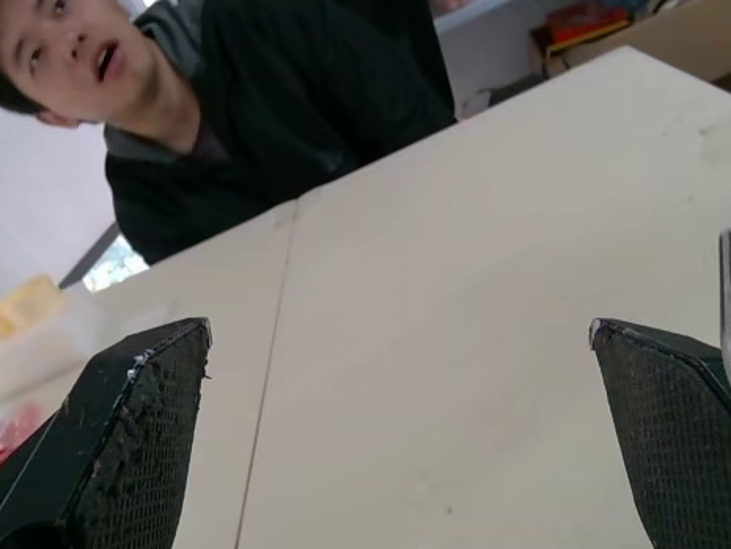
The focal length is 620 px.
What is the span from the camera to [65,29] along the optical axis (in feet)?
2.437

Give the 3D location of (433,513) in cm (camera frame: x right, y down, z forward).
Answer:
(3.0, 10.6, 27.1)

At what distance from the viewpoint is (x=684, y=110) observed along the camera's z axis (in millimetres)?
466

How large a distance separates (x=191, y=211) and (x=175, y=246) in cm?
5.8

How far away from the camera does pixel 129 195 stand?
89.4cm

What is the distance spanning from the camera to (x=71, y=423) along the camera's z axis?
6.5 centimetres

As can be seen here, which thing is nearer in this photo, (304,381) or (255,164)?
(304,381)

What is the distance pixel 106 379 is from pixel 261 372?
36.9cm

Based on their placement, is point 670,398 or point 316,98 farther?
point 316,98

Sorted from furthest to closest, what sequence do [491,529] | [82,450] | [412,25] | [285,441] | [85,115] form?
[412,25] → [85,115] → [285,441] → [491,529] → [82,450]

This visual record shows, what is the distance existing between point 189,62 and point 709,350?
88.2cm

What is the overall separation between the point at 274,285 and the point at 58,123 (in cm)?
48.8

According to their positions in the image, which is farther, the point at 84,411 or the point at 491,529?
the point at 491,529

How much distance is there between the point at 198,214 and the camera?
2.879ft

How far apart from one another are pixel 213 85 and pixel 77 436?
2.807 ft

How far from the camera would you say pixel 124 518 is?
2.57 inches

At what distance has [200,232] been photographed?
0.863 metres

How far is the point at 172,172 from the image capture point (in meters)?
0.884

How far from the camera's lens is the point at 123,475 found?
0.066 m

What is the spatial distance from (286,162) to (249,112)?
0.086 m

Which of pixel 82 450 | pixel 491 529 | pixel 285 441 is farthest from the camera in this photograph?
pixel 285 441

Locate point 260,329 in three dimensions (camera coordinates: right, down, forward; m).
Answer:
(-0.084, 0.044, 0.491)

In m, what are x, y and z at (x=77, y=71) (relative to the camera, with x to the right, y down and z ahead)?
(-0.357, -0.252, 0.759)
